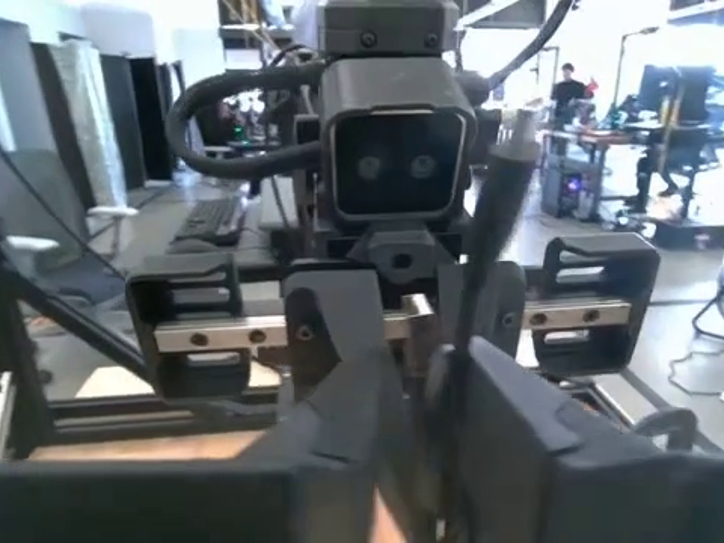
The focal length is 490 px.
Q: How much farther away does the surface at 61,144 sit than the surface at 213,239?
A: 3.39m
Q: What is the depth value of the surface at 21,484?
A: 0.04m
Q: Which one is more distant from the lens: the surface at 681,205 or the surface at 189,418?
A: the surface at 681,205
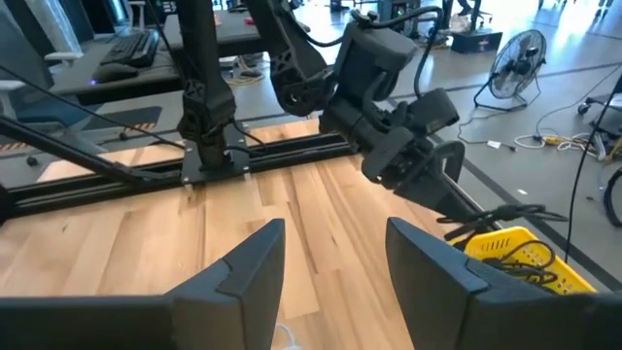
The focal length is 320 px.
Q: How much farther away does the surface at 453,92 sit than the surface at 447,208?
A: 2.65m
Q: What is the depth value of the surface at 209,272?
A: 0.07m
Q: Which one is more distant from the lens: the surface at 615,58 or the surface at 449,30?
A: the surface at 449,30
